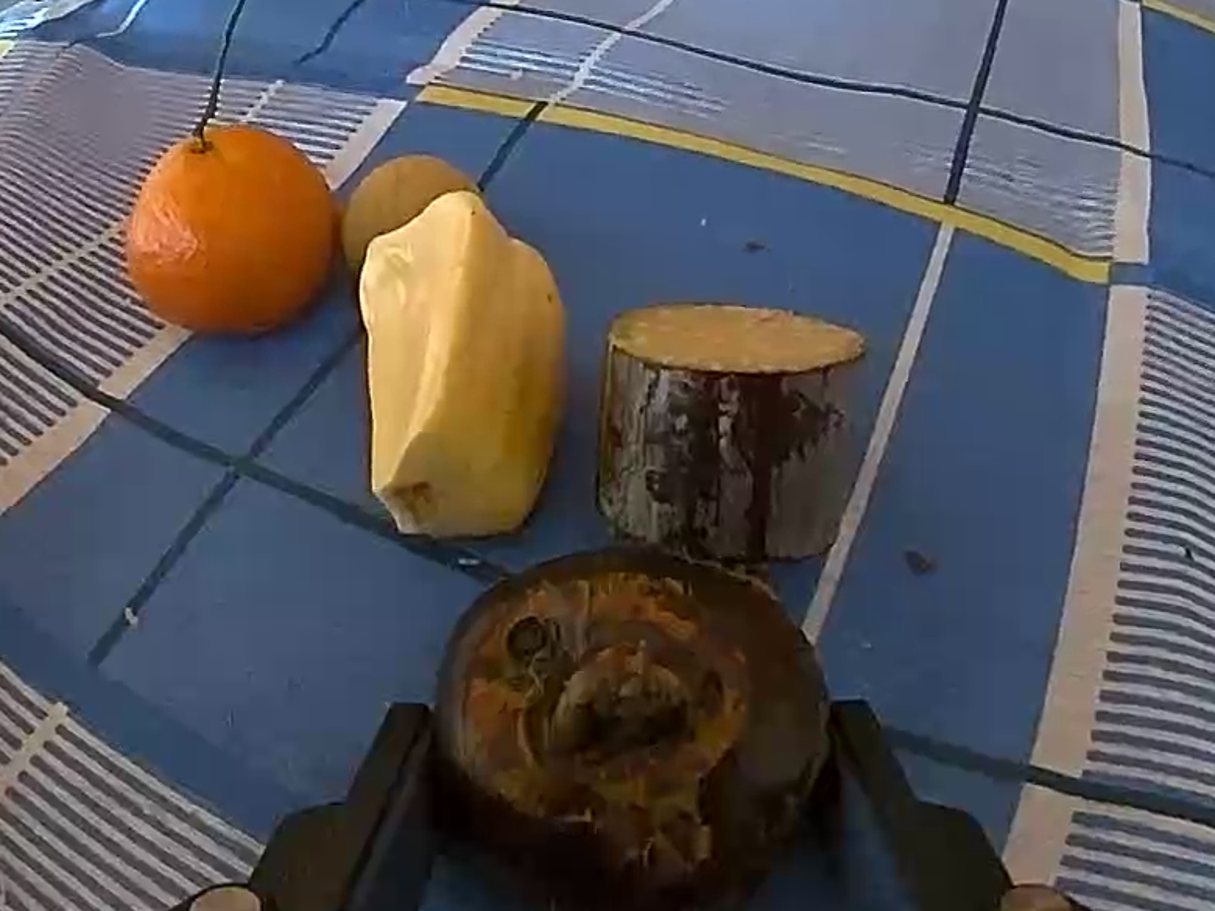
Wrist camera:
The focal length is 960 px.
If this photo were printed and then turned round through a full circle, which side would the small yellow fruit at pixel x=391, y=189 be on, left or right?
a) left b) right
a)
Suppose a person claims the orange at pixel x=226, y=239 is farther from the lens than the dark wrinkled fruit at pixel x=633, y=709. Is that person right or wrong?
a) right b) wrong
a)
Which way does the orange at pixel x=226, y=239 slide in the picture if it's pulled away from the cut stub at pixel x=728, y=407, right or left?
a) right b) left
b)
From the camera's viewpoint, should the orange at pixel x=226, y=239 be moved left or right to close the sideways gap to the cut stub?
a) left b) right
b)
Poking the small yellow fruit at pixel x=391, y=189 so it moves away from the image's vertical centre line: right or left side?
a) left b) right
b)
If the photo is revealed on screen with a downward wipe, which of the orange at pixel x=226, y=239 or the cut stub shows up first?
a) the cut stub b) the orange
b)
